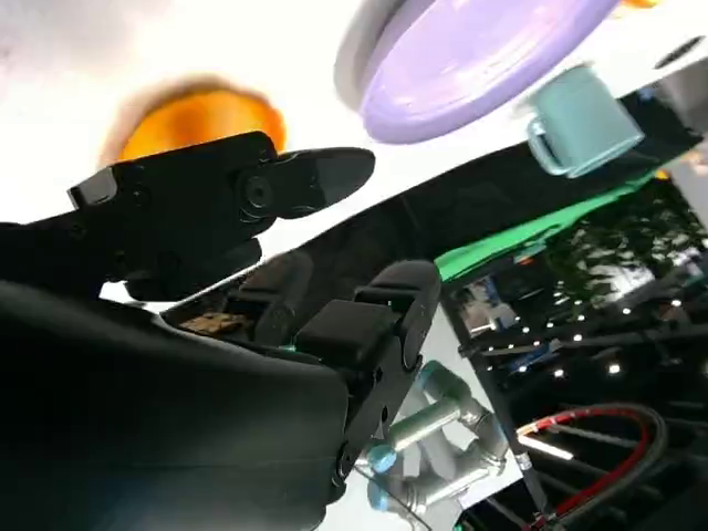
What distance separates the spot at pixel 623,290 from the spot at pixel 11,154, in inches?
184.1 inches

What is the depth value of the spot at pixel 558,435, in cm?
431.9 centimetres

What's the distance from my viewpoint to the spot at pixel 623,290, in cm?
402.7 centimetres

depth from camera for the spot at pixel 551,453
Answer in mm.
3987 millimetres

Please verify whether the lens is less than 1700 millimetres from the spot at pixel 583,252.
no

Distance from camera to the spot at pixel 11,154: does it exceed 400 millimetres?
no

